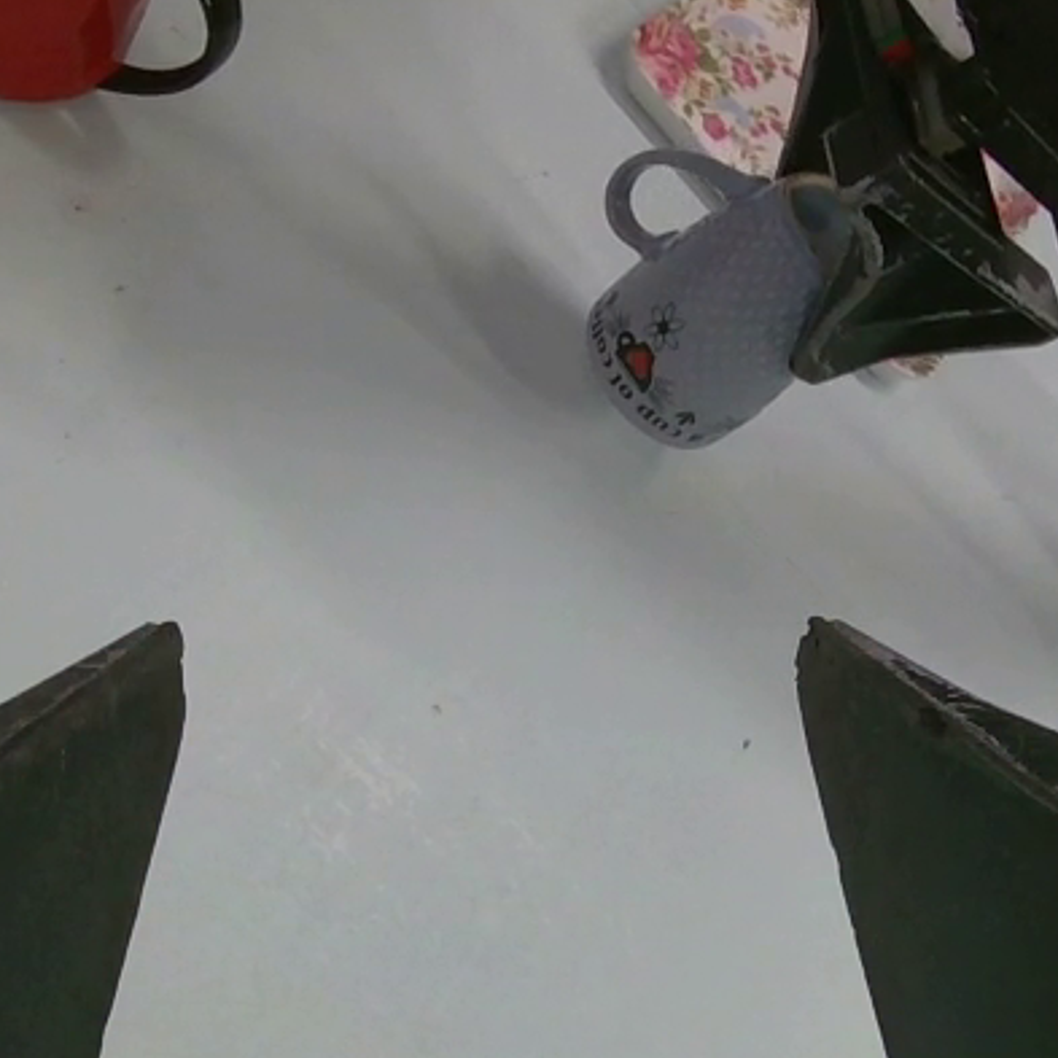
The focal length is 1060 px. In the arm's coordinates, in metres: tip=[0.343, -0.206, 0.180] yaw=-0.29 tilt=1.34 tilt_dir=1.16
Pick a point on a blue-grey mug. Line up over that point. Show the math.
Blue-grey mug: at (695, 332)
Where the gripper would land: (215, 819)
Gap right in the picture ≈ 0.121 m
Gap up in the picture ≈ 0.151 m
Picture right, in the arm's axes = (cos(yaw), sin(yaw)) = (cos(-0.29), sin(-0.29)) = (0.958, -0.286)
Picture up, in the arm's axes = (-sin(yaw), cos(yaw)) = (0.286, 0.958)
Move = gap right · picture right + gap up · picture up = 0.121 · (0.958, -0.286) + 0.151 · (0.286, 0.958) = (0.159, 0.110) m
Target = tip + move = (0.343, -0.206) + (0.159, 0.110) = (0.502, -0.096) m
Distance to move = √(0.159² + 0.110²) = 0.193 m
Lined up to begin with (within 0.02 m)? 0.193 ≥ 0.02, so no
